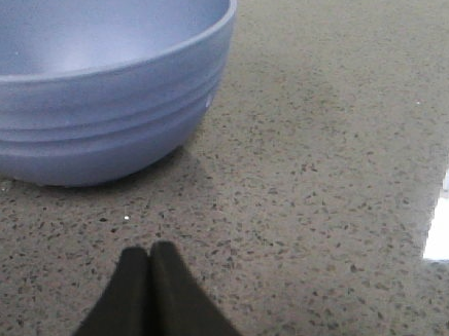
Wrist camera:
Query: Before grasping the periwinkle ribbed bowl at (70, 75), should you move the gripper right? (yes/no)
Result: No
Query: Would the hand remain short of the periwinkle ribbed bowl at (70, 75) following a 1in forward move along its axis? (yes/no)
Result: Yes
